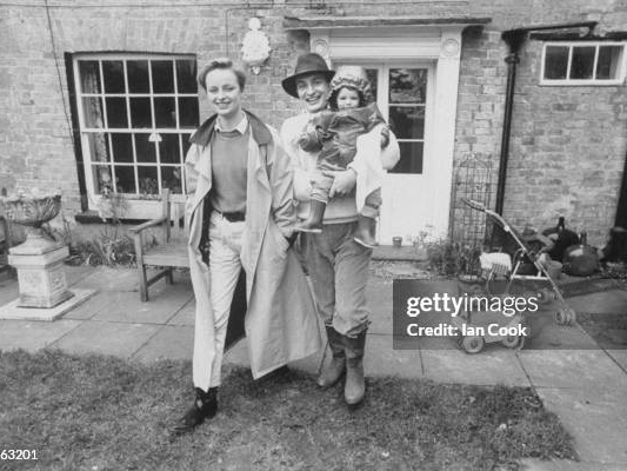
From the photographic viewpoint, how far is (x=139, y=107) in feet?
21.7

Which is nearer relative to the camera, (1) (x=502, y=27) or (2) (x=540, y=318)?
(2) (x=540, y=318)

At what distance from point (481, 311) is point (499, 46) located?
348cm

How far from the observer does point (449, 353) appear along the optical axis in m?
3.83

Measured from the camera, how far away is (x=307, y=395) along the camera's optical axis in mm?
3251

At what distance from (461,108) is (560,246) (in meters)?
2.06

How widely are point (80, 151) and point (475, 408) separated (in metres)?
5.91

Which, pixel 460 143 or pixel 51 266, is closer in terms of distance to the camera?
pixel 51 266

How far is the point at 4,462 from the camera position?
2.70 metres

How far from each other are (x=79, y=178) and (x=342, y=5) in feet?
13.5

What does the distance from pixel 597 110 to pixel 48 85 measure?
685 centimetres

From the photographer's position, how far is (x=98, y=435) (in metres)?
2.91

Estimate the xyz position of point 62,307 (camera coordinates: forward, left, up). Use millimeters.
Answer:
(4783, 2406, -696)

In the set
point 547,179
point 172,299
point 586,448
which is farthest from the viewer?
point 547,179

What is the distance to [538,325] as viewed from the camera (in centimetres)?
409

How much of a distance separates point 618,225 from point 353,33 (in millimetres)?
4032

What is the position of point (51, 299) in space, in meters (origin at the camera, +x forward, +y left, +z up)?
(4.77, 2.51, -0.61)

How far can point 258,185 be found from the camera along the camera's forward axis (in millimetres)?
2855

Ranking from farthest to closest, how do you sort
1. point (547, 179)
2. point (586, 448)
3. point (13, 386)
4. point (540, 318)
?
1. point (547, 179)
2. point (540, 318)
3. point (13, 386)
4. point (586, 448)

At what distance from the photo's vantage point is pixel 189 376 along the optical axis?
3503mm

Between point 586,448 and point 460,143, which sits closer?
point 586,448

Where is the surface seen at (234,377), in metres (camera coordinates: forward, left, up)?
(3.47, 0.55, -1.00)

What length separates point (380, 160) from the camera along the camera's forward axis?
275 centimetres
